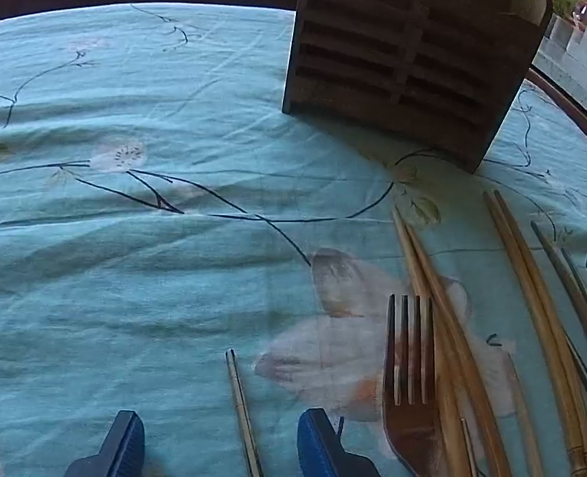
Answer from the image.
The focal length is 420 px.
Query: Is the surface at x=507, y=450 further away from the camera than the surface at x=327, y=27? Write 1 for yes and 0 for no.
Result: 0
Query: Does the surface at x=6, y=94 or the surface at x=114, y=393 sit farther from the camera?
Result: the surface at x=6, y=94
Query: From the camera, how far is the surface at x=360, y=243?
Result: 19.5 centimeters
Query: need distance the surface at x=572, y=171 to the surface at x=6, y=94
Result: 48.7 centimeters
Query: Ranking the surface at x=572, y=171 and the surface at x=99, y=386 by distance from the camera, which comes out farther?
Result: the surface at x=572, y=171
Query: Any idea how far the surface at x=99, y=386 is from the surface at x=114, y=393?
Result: 0.6 centimeters
